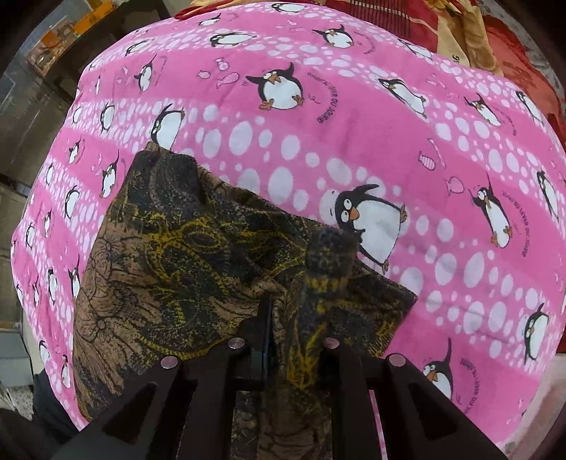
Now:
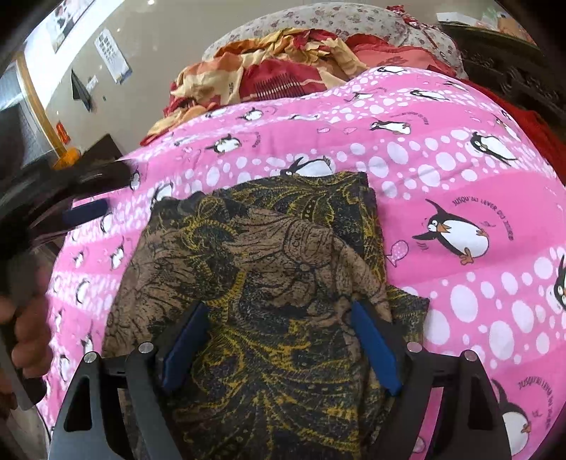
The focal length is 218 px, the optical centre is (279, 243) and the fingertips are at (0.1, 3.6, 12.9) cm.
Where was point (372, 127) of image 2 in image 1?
[477, 196]
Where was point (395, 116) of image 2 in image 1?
[508, 197]
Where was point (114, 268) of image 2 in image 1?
[103, 196]
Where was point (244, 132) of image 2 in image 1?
[316, 74]
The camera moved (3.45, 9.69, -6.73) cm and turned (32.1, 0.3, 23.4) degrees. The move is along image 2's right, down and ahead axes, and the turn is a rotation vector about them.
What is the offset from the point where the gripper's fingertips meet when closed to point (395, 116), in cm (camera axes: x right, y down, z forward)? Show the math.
In image 1: (508, 197)
Lens distortion: too large to triangulate
Depth ≈ 18.6 cm
Right of the camera ≈ 12.9 cm
Down from the camera ≈ -14.2 cm
Offset = (right, down, depth) - fingertips = (12.9, -14.2, 18.6) - (0.1, 3.6, 12.9) = (12.8, -17.8, 5.7) cm
Between the fingers? no
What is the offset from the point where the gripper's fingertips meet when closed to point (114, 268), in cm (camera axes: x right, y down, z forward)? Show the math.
In image 1: (103, 196)
Lens distortion: noticeable, but triangulation still works here
Without the rotation = (103, 196) rotated by (-32.1, -0.3, -23.4) degrees = (98, 407)
Shift in y = 407 - 268 = 139 px
Pixels from centre = 407 - 243 = 164 px
Depth = (focal length × move down - pixels from centre × move ahead) / shift = (218 × 9.69 - 164 × (-6.73)) / 139 = (2112.42 - (-1103.72)) / 139 = 3216.14 / 139 = 23.1 cm
Right of the camera ≈ -22.3 cm
Down from the camera ≈ 3.4 cm
Offset = (right, down, depth) - fingertips = (-22.3, 3.4, 23.1) - (0.1, 3.6, 12.9) = (-22.4, -0.2, 10.2) cm
Between the fingers? no
